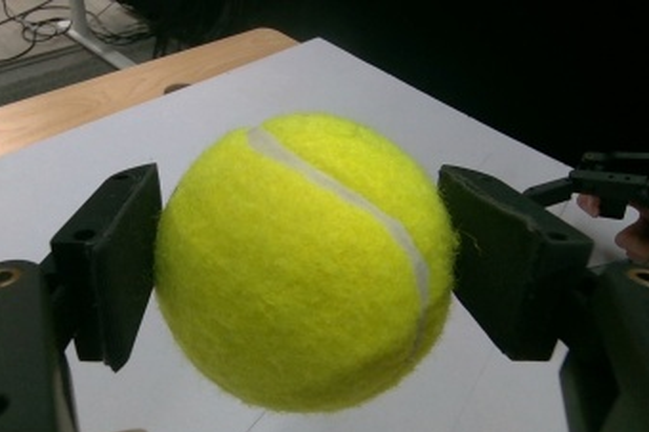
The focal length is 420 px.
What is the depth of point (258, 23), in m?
1.531
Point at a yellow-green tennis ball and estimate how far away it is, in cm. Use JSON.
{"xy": [306, 243], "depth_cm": 7.7}
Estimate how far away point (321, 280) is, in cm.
7.7
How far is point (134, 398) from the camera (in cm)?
23.7
